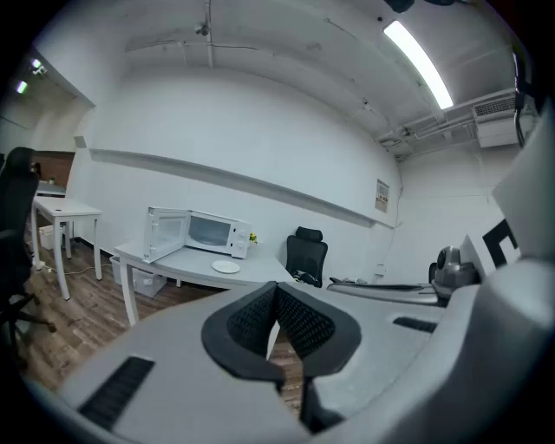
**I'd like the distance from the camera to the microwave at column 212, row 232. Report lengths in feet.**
2.8

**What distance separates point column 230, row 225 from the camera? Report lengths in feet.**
2.8

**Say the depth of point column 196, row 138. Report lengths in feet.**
3.9

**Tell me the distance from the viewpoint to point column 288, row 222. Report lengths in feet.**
5.6

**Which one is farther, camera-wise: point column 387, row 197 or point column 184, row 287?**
point column 387, row 197

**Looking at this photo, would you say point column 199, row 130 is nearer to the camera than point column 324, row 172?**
yes

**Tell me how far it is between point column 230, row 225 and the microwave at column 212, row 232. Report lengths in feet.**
0.5

